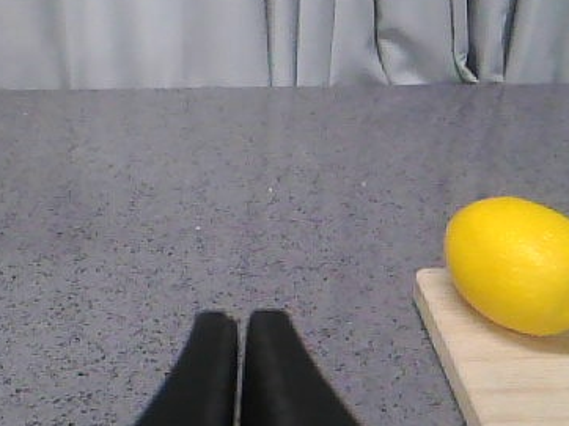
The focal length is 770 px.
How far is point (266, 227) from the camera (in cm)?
54.3
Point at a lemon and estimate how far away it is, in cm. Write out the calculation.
Pixel: (524, 264)
Opposite edges: (525, 200), (525, 334)
Span in pixels = 334 - 200 = 134 px
Actual span ≈ 6.9 cm
Distance = focal length * actual span / span in pixels = 770 * 6.9 / 134 = 39.6 cm
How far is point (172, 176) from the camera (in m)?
0.61
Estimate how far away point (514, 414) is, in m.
0.36
